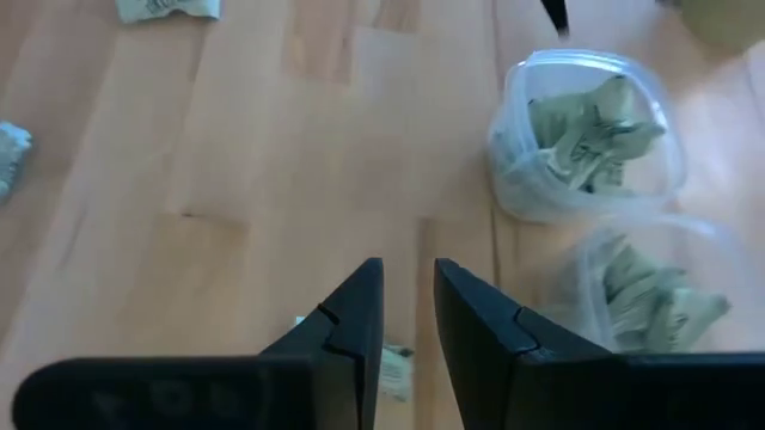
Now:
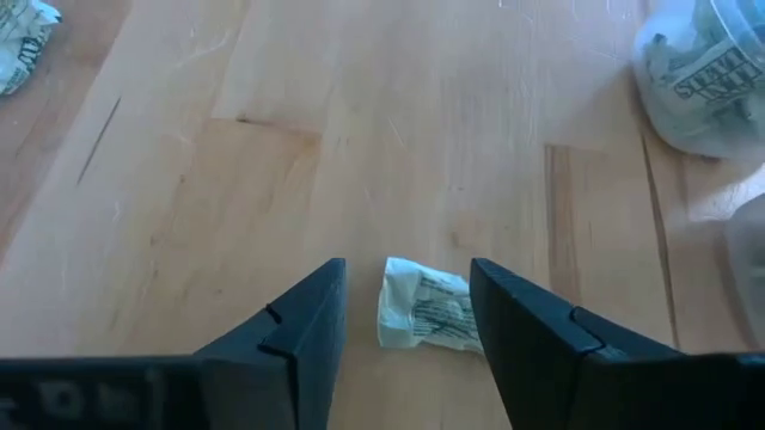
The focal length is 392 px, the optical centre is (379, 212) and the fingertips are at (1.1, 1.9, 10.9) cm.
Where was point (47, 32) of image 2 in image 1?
[21, 154]
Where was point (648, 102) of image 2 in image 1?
[494, 182]
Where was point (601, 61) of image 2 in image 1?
[465, 146]
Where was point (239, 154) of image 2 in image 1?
[186, 243]
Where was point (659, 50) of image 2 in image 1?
[499, 146]
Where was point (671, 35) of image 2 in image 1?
[504, 135]
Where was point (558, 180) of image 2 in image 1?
[426, 247]
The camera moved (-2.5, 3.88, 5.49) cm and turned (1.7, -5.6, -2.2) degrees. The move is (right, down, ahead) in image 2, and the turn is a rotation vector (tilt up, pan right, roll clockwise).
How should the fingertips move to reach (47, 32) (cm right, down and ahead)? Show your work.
Match in image 1: (21, 154)
Lens distortion: small
Corrected for the turn = (21, 154) rotated by (-1.7, 5.6, 2.2) degrees = (89, 158)
Shift in y = 158 − 32 = 126 px
Pixels from centre = 158 − 212 = -54 px
Depth = (focal length × move down − pixels from centre × move ahead) ÷ shift = (392 × 3.88 − (-54) × 5.49) ÷ 126 = (1520.96 − (-296.46)) ÷ 126 = 1817.42 ÷ 126 = 14.4 cm
Right of the camera ≈ -12.4 cm
Down from the camera ≈ -6.7 cm
Offset = (right, down, depth) − fingertips = (-12.4, -6.7, 14.4) − (1.1, 1.9, 10.9) = (-13.5, -8.6, 3.5) cm
Would closing now pinch that exact spot? no
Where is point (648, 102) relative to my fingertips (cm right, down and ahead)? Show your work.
Match in image 1: (494, 182)
Lens distortion: small
Corrected for the turn = (494, 182) rotated by (-1.7, 5.6, 2.2) degrees = (538, 198)
Shift in x = 538 − 648 = -110 px
Pixels from centre = 538 − 379 = 159 px
Depth = (focal length × move right − pixels from centre × move ahead) ÷ shift = (392 × (-2.5) − 159 × 5.49) ÷ (-110) = (-980 − 872.91) ÷ (-110) = -1852.91 ÷ (-110) = 16.8 cm
Right of the camera ≈ 11.7 cm
Down from the camera ≈ -4.8 cm
Offset = (right, down, depth) − fingertips = (11.7, -4.8, 16.8) − (1.1, 1.9, 10.9) = (10.6, -6.7, 5.9) cm
Would closing now pinch that exact spot? no
